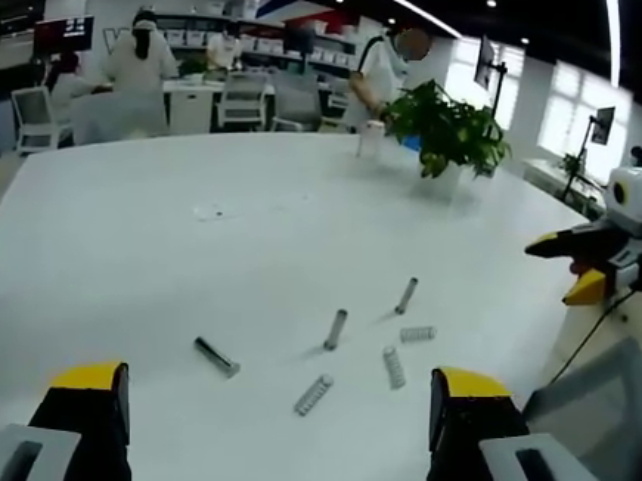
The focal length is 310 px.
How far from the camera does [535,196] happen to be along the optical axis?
1341mm

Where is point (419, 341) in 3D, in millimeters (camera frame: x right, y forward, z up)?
(135, 393, -136)

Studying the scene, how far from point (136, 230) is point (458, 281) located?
58.2 cm

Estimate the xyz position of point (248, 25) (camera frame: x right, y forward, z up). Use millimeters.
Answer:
(-1229, 4650, 3952)

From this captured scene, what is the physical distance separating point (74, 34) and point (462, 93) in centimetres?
609.1

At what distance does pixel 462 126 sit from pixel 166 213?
76.2 centimetres

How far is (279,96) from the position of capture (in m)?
2.13

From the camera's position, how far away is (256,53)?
4857mm

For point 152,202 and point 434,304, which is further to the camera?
point 152,202

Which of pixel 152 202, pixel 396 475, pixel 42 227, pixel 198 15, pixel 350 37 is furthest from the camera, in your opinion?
pixel 350 37

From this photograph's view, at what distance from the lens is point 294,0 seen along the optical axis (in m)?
4.82

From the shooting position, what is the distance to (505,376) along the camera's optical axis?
0.35 m

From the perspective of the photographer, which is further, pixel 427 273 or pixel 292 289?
pixel 427 273

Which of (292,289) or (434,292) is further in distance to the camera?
(434,292)

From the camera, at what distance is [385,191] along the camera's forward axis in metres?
0.86

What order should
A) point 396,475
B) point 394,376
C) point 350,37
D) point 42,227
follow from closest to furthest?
point 396,475
point 394,376
point 42,227
point 350,37

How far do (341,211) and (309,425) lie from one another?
0.49 meters

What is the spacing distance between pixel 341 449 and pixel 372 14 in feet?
24.43

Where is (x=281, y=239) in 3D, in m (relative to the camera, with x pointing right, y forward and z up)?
(-0.069, 0.540, 0.001)

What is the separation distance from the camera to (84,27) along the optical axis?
1804 millimetres

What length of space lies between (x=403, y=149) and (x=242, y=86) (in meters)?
2.05

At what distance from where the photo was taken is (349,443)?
25.6 cm

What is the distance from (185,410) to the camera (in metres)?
0.25
